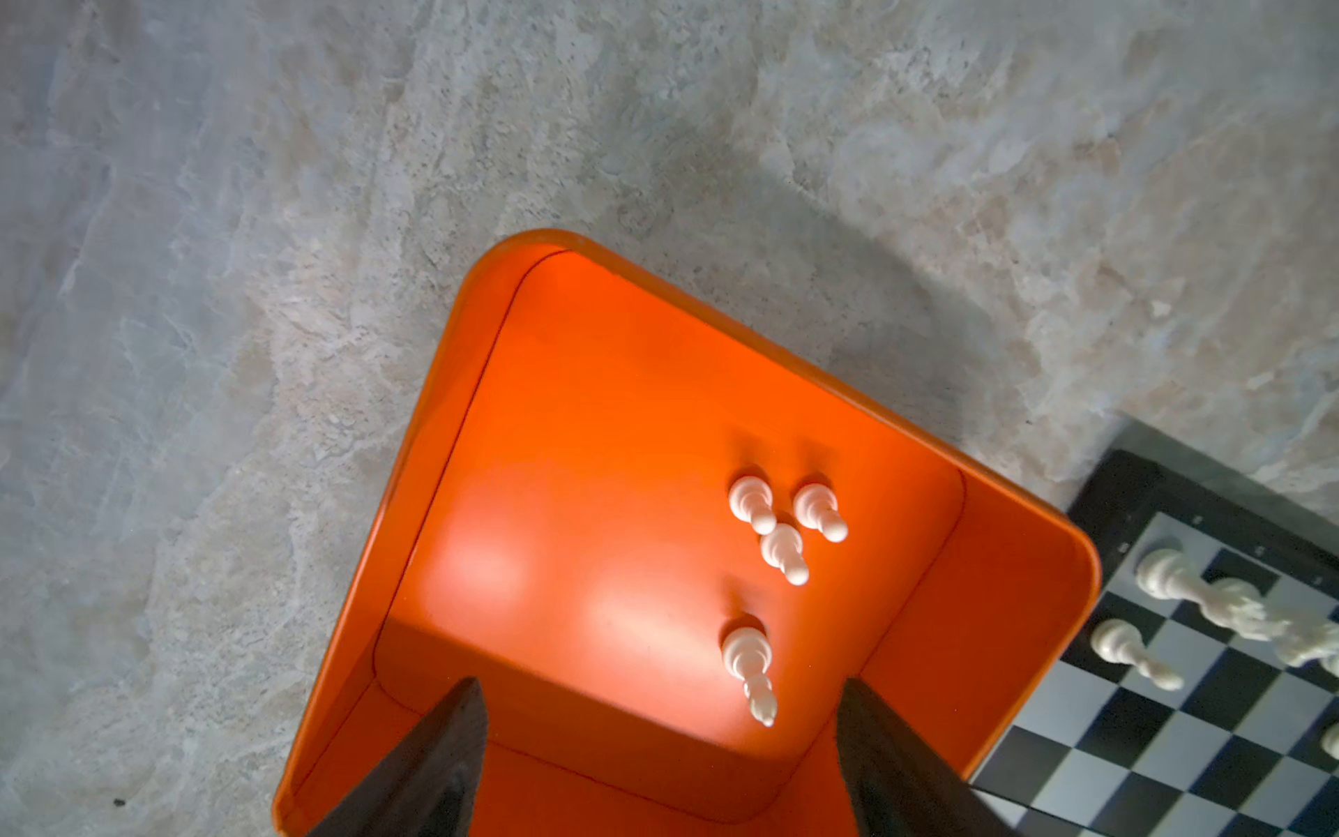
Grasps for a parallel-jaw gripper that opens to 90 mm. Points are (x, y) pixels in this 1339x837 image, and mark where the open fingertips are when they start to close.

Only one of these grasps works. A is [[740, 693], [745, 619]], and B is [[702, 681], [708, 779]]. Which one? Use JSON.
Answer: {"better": "A", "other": "misses"}

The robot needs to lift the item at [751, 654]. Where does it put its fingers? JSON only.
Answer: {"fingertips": [[688, 661], [808, 649]]}

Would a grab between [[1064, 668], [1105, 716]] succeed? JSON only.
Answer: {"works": false, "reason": "misses"}

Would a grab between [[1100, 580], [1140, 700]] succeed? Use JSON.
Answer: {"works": true}

